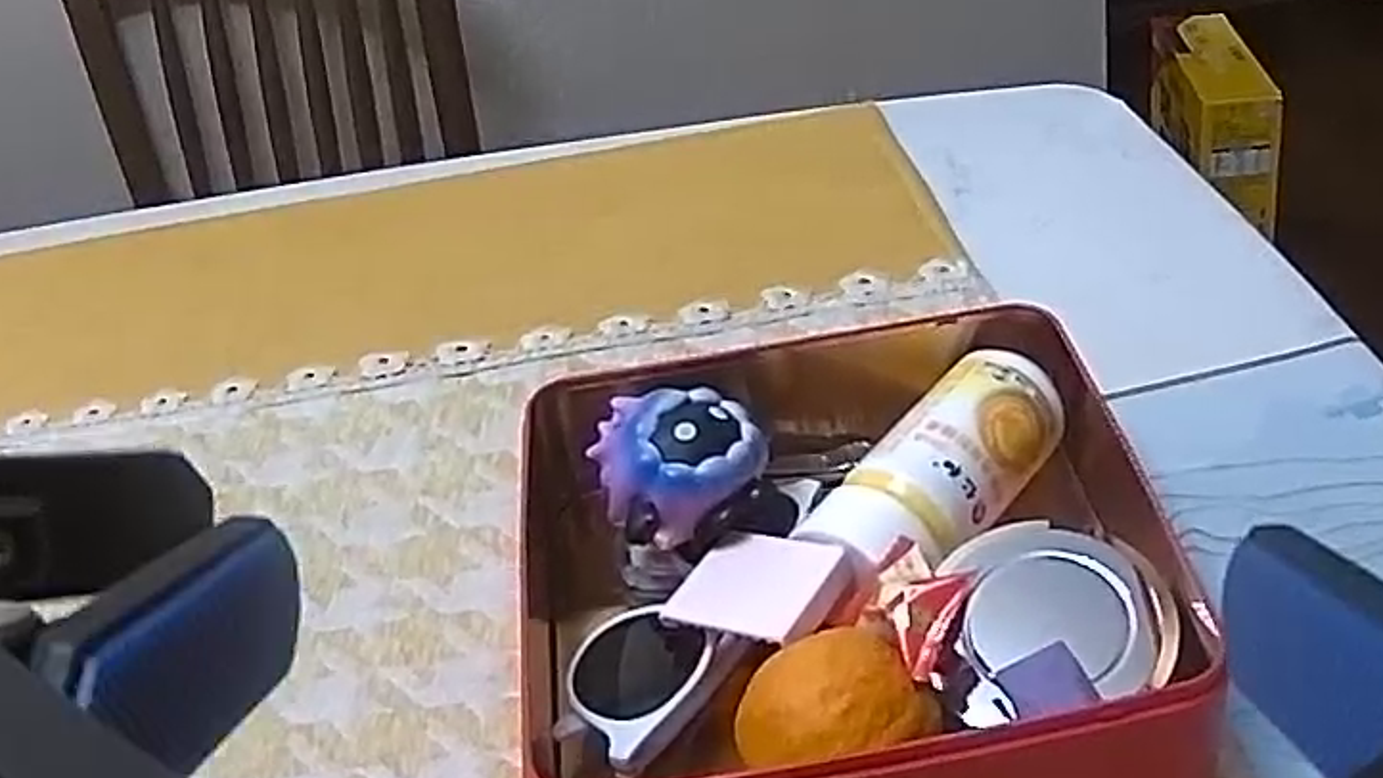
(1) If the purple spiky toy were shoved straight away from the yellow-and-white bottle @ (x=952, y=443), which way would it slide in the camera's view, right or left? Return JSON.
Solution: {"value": "left"}
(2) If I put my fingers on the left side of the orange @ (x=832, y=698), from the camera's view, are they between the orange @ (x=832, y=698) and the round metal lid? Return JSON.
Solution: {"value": "no"}
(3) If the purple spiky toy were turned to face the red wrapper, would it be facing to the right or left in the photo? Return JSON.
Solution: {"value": "right"}
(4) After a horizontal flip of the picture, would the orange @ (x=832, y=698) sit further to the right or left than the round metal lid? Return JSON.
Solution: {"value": "right"}
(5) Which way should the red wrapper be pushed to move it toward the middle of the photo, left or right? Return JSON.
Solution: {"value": "left"}
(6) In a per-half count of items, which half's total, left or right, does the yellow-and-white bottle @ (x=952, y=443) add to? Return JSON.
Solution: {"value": "right"}
